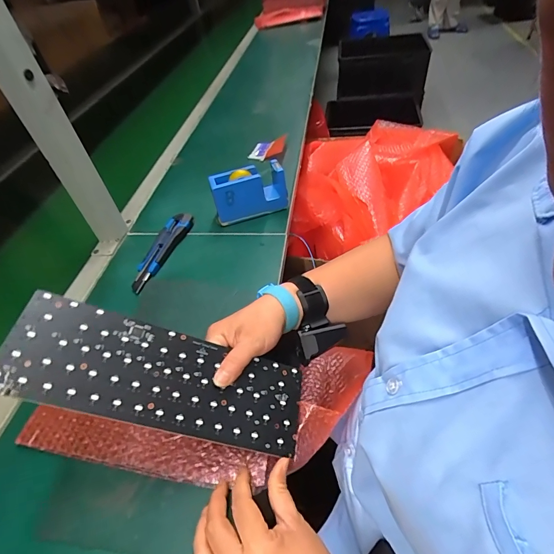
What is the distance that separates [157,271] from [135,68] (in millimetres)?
1484

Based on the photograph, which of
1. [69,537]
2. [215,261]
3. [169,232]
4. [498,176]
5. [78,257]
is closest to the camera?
[498,176]

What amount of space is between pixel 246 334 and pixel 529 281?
0.256 meters

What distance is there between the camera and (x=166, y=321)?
51.6 cm

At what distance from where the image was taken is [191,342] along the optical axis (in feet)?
1.204

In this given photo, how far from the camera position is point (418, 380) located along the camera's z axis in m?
0.245

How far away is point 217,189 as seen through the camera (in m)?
0.589

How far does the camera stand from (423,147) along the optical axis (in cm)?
95.7

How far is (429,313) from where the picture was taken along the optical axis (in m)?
0.265

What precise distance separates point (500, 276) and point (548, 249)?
1.59 inches

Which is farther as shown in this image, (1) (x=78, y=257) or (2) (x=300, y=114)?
(2) (x=300, y=114)

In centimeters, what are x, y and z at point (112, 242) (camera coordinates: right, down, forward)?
(-29.9, -6.3, 63.9)

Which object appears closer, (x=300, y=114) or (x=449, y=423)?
(x=449, y=423)

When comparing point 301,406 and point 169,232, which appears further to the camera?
point 169,232

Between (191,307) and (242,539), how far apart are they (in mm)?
312

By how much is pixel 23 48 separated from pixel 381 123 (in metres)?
0.969

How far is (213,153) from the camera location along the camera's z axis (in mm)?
897

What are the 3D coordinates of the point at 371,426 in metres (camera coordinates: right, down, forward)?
(0.071, 0.113, 0.266)

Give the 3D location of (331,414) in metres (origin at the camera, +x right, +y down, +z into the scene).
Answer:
(0.061, 0.152, 0.389)

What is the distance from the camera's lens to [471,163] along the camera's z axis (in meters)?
0.292

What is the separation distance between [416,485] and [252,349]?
0.196 metres

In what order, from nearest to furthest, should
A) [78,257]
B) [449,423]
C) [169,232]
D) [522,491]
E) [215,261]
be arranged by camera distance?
[522,491], [449,423], [215,261], [169,232], [78,257]

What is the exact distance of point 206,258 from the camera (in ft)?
1.866
